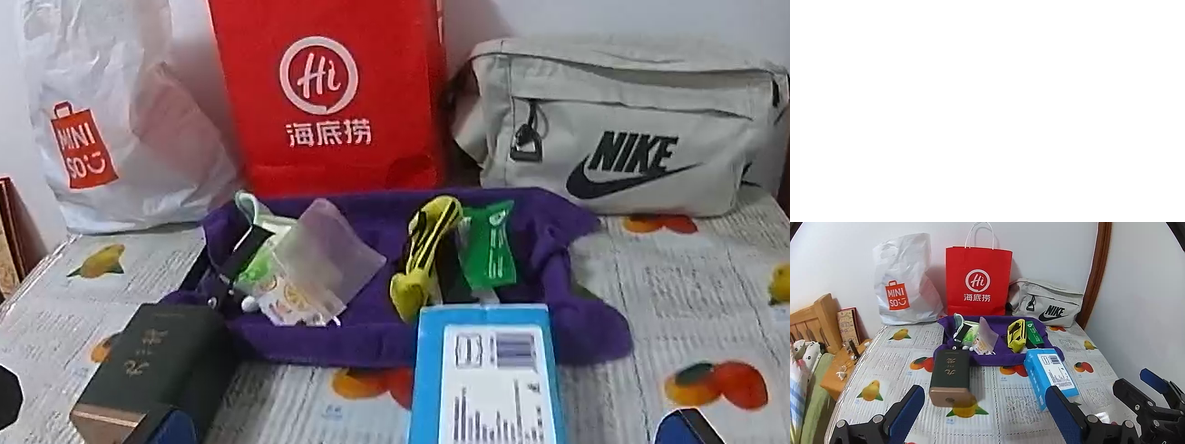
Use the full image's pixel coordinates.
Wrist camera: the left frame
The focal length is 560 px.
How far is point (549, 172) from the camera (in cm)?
55.7
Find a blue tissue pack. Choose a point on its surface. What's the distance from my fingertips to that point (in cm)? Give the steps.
Where the fingertips would meet: at (431, 406), depth ≈ 12.9 cm
Blue tissue pack: at (492, 425), depth ≈ 29.7 cm
Ahead = object depth − fingertip depth = 29.7 − 12.9 = 16.8 cm
Right of the fingertips ≈ 3.5 cm
Down from the fingertips ≈ 5.9 cm
Total distance = √(ahead² + right² + down²) = √(16.8² + 3.5² + 5.9²) = 18.1 cm
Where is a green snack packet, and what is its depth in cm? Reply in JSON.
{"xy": [492, 248], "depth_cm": 44.8}
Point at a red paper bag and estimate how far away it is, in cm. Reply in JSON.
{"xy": [329, 81], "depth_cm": 55.0}
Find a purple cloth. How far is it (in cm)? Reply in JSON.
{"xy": [542, 289], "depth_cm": 44.7}
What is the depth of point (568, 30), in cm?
61.8
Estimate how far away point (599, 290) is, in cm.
48.0
